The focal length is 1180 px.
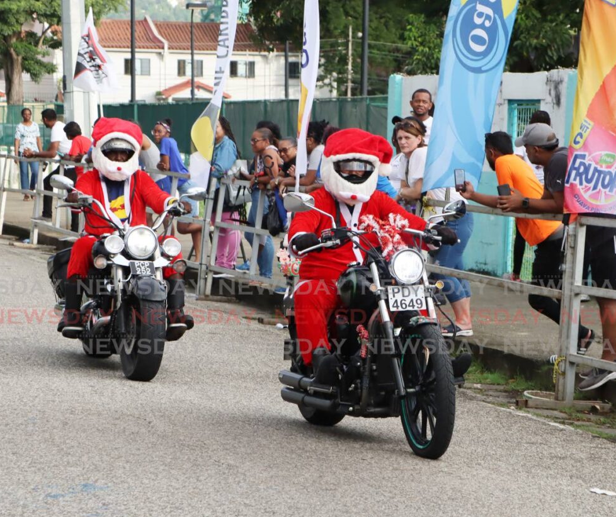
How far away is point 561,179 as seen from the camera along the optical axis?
7862 millimetres

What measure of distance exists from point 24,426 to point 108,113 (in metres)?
25.3

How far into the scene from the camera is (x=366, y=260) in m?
6.36

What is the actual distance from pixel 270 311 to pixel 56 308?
3.29 m

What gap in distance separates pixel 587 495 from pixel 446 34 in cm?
447

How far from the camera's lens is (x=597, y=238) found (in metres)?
7.83

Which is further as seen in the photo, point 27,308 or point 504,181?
point 27,308

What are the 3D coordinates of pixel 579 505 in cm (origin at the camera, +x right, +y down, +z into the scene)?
(123, 112, 535)

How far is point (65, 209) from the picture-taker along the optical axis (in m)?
17.3

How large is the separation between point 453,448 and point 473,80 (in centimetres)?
354

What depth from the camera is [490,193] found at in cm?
1298

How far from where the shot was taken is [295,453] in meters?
6.08

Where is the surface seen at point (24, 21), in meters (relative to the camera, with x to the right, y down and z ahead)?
(-12.64, -10.60, 52.56)

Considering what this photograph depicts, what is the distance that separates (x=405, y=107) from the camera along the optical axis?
1407 cm

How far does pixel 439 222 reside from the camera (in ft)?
22.1

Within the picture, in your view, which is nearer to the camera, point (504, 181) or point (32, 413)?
point (32, 413)

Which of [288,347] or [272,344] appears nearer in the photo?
[288,347]

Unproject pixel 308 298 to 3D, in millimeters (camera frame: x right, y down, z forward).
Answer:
(2, 221, 6464)

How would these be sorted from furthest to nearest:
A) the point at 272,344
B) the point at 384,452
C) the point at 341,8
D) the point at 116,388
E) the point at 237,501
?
1. the point at 341,8
2. the point at 272,344
3. the point at 116,388
4. the point at 384,452
5. the point at 237,501

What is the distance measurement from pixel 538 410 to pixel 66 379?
3137 mm

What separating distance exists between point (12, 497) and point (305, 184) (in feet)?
19.2

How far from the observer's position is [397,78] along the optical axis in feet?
46.7

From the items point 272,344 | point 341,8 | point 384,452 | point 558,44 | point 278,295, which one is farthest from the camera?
point 341,8
